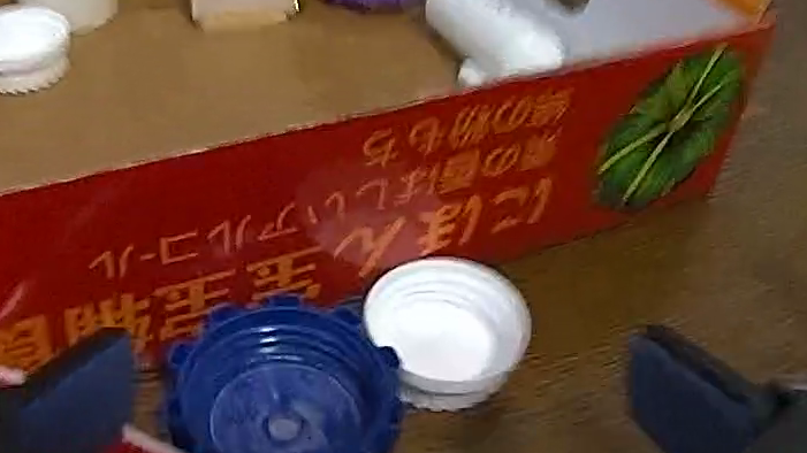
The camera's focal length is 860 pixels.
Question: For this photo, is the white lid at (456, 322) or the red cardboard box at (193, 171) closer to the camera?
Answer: The red cardboard box

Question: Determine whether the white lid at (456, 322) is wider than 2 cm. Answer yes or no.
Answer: Yes

